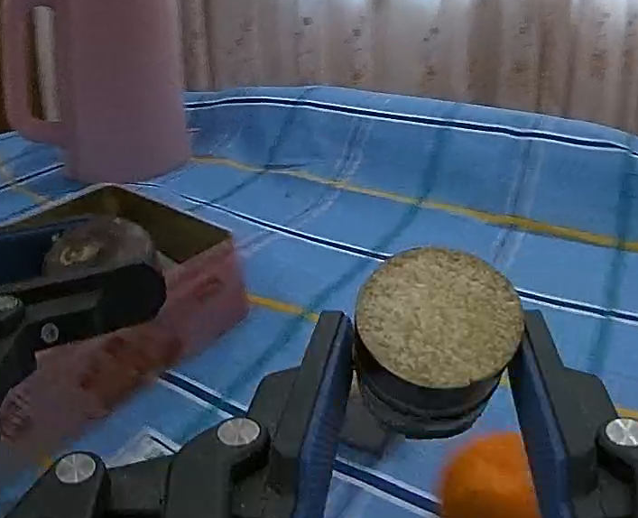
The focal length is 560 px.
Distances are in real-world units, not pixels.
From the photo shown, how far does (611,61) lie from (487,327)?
177.2 cm

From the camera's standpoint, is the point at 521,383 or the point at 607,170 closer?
the point at 521,383

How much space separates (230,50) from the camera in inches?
43.65

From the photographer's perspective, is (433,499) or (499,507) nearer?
(499,507)

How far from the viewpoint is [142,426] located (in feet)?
0.790

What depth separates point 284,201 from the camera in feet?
1.468

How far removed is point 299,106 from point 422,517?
16.34 inches

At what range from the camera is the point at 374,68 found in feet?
4.191

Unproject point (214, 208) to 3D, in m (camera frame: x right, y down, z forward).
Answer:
(-0.085, -0.039, 0.443)

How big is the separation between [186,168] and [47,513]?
490 millimetres

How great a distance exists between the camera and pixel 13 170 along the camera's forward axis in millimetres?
520

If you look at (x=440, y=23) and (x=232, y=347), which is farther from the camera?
(x=440, y=23)

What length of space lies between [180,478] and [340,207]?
0.364 meters

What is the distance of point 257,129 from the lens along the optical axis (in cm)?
54.0

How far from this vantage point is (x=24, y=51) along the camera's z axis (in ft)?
1.442

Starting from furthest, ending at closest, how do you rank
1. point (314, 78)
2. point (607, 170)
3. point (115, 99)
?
point (314, 78), point (115, 99), point (607, 170)

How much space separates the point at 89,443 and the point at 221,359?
83 millimetres

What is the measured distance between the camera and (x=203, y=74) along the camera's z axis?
1099 millimetres

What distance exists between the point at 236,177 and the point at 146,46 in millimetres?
150

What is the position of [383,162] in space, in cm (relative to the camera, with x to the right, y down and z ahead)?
(5.4, -8.0, 45.4)

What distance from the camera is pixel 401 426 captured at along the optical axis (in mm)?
116

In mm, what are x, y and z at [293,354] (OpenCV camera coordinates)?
(-14, 49, 281)

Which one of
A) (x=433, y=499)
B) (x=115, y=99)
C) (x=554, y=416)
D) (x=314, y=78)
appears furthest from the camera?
(x=314, y=78)
